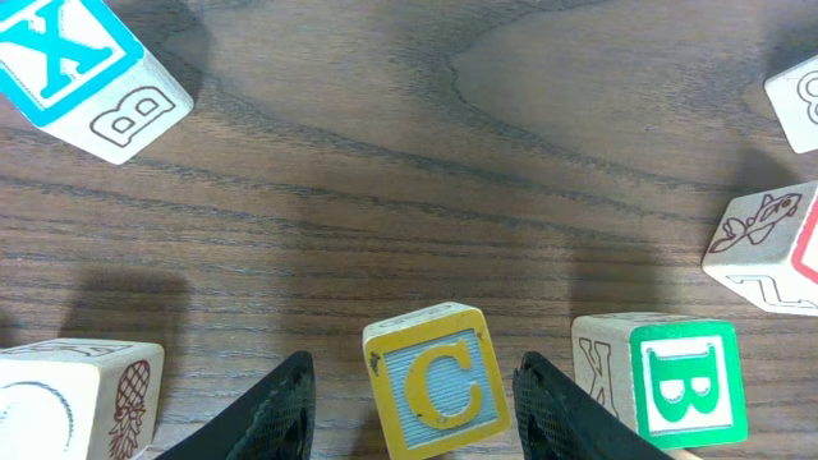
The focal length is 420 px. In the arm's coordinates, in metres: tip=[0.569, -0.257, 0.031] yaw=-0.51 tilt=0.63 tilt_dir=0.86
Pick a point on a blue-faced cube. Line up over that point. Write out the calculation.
Blue-faced cube: pixel (436, 378)
Going straight down, the gripper lands at: (408, 377)
Error right in the image ≈ 0.007 m
Error up in the image ≈ -0.001 m
Image right, in the arm's axes = (cos(yaw), sin(yaw)) = (cos(-0.51), sin(-0.51)) = (0.873, -0.488)
Image up, in the arm's axes = (-sin(yaw), cos(yaw)) = (0.488, 0.873)
Move = error right · image right + error up · image up = 0.007 · (0.873, -0.488) + (-0.001) · (0.488, 0.873) = (0.006, -0.004) m
New position = tip + move = (0.569, -0.257) + (0.006, -0.004) = (0.575, -0.261) m
Distance to move = √(0.006² + (-0.004)²) = 0.007 m
Lined up already (within 0.02 m)? 0.007 < 0.02, so yes
